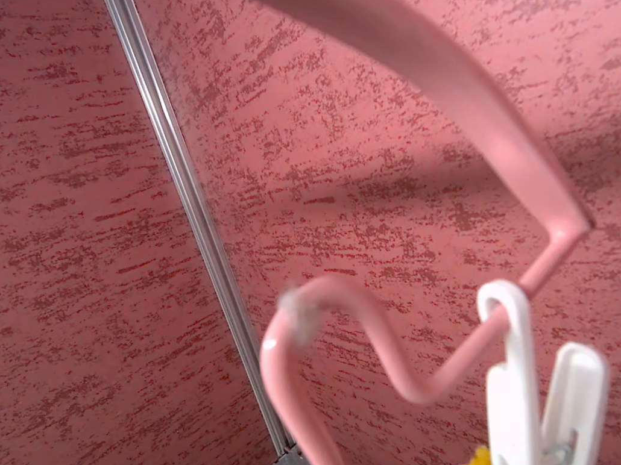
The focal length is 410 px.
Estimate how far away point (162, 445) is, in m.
0.754
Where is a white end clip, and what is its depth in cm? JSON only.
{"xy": [542, 451], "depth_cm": 9.4}
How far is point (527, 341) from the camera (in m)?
0.090
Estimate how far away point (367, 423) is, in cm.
63.4
